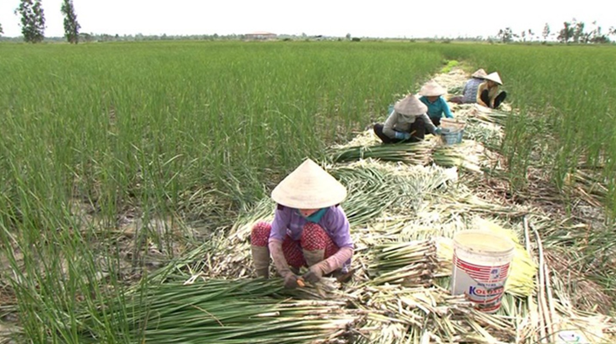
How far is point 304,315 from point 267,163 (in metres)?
1.67

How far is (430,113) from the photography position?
4.11 metres

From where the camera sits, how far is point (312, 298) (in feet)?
5.10

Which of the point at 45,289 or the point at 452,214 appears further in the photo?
the point at 452,214

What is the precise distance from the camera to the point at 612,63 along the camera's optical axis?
27.8 feet

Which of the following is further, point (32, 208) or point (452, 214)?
point (452, 214)

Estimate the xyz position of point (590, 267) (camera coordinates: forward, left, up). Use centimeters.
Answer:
(199, -124, -42)

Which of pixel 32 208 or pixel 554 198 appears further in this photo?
pixel 554 198

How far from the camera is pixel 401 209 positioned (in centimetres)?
242

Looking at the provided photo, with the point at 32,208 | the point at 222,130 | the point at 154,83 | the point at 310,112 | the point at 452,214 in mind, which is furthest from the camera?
the point at 154,83

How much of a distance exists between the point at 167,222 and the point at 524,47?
23.6m

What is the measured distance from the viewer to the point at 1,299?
1.73 meters

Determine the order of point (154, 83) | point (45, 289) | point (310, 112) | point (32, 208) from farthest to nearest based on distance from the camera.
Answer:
point (154, 83)
point (310, 112)
point (32, 208)
point (45, 289)

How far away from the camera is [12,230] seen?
2.23 metres

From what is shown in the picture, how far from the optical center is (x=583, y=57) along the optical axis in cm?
1075

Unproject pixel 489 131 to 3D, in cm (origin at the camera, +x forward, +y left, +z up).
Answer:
(412, -165, 36)

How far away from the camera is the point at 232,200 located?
8.61 ft

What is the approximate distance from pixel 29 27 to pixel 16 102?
38185 mm

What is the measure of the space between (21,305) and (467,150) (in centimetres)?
303

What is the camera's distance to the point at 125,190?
7.50ft

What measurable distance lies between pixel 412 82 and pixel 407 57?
3.32 meters

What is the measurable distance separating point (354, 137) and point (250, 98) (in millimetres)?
1041

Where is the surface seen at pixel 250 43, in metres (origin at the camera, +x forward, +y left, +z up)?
(23.12, 2.95, 6.54)
